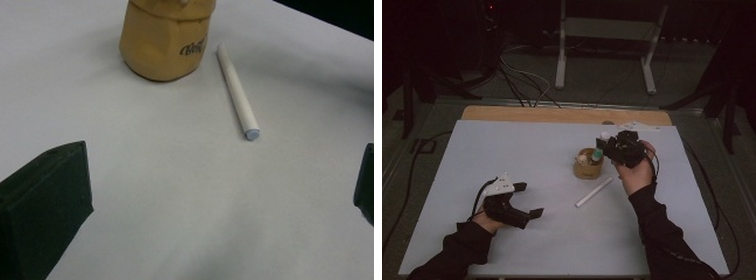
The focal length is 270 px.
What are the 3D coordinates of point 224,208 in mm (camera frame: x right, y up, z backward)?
(24, -44, -171)

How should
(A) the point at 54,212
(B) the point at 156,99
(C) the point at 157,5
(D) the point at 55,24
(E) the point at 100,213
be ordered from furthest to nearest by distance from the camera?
1. (D) the point at 55,24
2. (B) the point at 156,99
3. (C) the point at 157,5
4. (E) the point at 100,213
5. (A) the point at 54,212

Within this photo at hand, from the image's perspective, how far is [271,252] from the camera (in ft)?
0.512

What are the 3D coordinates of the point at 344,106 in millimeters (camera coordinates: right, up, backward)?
(172, 37, -287)

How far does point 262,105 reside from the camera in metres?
0.260

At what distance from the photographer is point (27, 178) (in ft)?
0.211

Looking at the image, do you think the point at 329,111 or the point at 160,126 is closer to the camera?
the point at 160,126

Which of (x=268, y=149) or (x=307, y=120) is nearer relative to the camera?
(x=268, y=149)

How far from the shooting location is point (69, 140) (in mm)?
188

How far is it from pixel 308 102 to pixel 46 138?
9.62 inches

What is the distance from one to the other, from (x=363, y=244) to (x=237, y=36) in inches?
11.22

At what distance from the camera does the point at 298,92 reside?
0.946 ft

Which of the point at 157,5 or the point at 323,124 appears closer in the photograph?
the point at 157,5

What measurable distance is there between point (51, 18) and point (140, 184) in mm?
243

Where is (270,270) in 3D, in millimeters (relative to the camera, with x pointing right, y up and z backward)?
(46, -73, -148)

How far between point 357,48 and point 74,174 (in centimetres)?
47.5

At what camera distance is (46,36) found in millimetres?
276

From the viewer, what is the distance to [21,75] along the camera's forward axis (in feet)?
0.747

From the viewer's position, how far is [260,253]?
0.154 meters

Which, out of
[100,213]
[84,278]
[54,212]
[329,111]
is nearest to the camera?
[54,212]

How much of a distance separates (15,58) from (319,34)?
417 millimetres

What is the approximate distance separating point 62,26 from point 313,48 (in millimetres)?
325

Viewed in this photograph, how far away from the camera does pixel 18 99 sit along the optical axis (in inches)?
8.12
